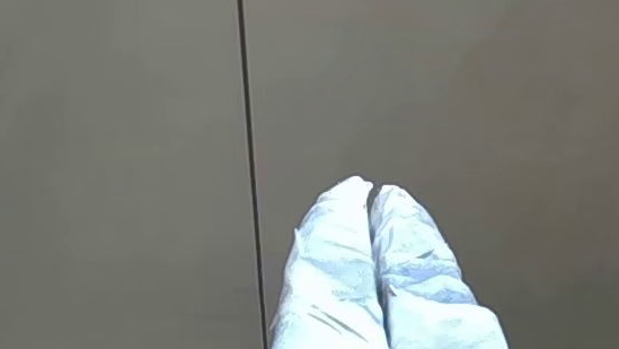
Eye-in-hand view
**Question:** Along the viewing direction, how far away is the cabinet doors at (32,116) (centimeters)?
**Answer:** Its depth is about 74.1 cm.

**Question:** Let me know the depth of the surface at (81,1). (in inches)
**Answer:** 25.8 in, roughly.

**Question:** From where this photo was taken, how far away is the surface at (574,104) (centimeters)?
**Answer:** It's 72.0 cm away.

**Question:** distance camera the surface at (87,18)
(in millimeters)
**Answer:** 668 mm from the camera.

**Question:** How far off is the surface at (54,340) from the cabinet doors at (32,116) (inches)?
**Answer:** About 15.6 in.

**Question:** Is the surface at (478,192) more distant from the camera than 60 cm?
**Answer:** Yes.

